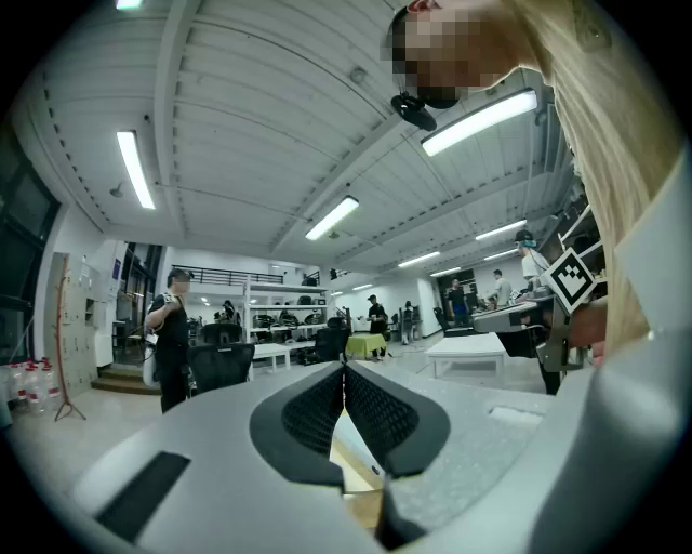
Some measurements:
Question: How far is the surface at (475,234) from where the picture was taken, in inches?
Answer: 142.3 in

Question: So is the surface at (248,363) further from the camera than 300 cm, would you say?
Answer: No

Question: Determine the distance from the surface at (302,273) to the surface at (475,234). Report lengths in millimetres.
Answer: 6674 mm

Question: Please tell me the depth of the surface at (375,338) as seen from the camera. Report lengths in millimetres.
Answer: 3510 mm

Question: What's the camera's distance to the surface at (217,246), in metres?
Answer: 2.939 m

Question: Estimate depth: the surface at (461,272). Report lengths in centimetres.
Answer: 520.5 cm

